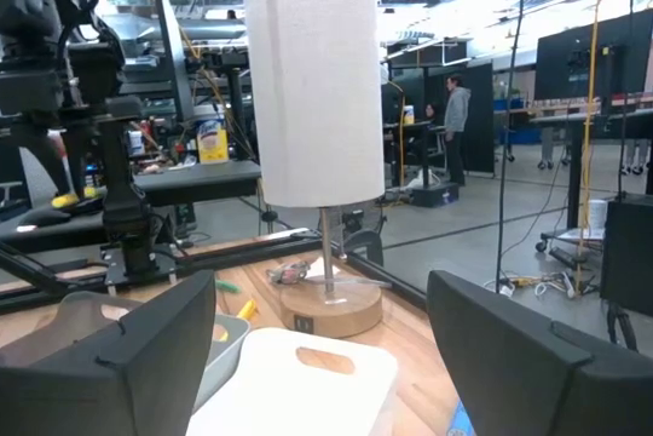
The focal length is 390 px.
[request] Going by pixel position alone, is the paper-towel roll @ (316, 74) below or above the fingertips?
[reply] Above.
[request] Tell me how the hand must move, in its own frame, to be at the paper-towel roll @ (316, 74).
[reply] 19 mm right; 56 mm up; 327 mm forward.
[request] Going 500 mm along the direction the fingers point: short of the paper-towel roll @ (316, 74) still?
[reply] No.
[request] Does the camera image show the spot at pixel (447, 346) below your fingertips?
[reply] Yes.
